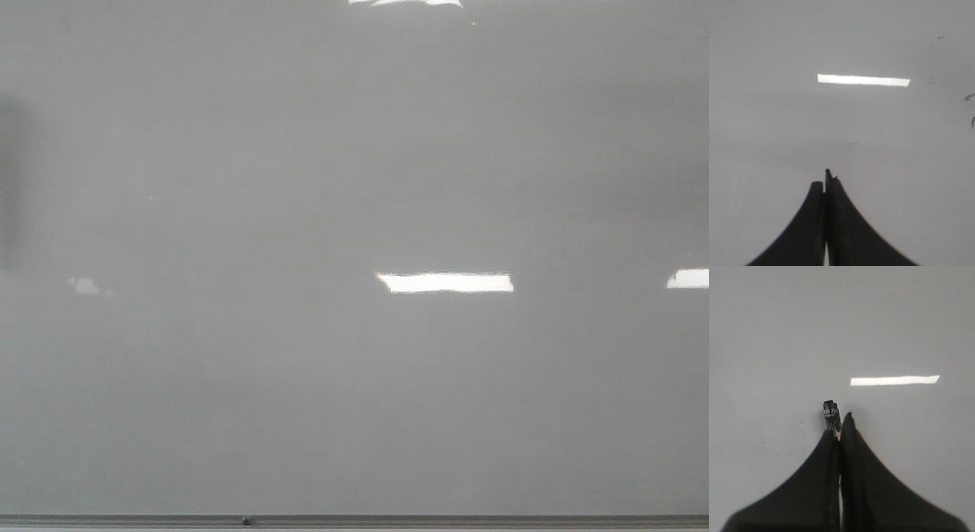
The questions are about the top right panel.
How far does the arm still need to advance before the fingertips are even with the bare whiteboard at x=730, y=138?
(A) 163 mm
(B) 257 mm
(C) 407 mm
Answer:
(B)
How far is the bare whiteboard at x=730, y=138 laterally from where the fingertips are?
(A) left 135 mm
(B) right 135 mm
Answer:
(A)
